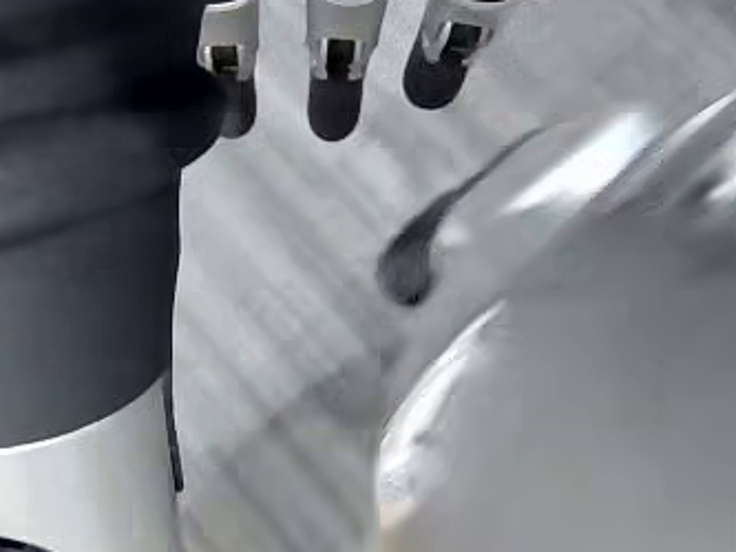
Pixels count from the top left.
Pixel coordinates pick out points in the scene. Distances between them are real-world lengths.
The estimated distance from point (x=237, y=248) to point (x=661, y=239) is 46.3 cm.
When point (x=151, y=478) and point (x=661, y=239) are compared by distance to the camera, the closer is point (x=151, y=478).
In camera coordinates, point (x=138, y=184) has a depth of 6.0 cm.
Out of point (x=237, y=248) and point (x=604, y=288), the one further from the camera is point (x=237, y=248).
The Euclidean distance from point (x=604, y=288) to point (x=151, y=478) measures 19.1 cm.
Point (x=71, y=345) lies at a distance from point (x=138, y=184) of about 1.7 cm.
The distance between the lens and point (x=100, y=378) is 6.1 cm.
